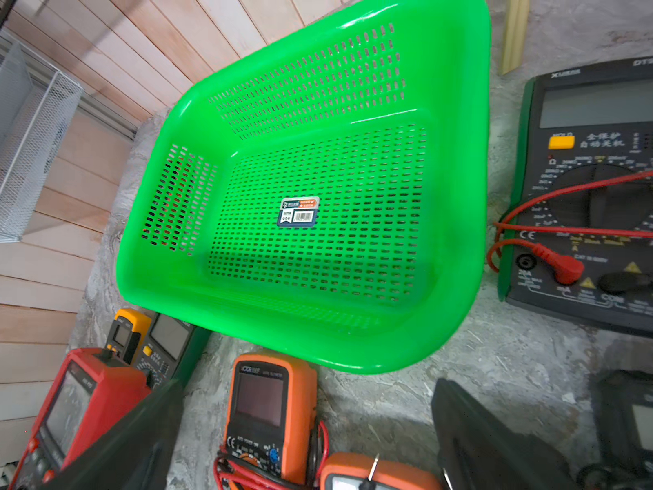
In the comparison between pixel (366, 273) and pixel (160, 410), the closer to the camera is pixel (160, 410).
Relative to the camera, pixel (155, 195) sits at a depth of 13.4 inches.
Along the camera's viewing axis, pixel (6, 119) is 19.0 inches out.
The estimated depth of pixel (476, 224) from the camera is 5.7 inches.
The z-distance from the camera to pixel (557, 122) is 7.9 inches.
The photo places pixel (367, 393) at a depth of 9.3 inches.
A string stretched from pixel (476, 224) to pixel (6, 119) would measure 31.5 inches.
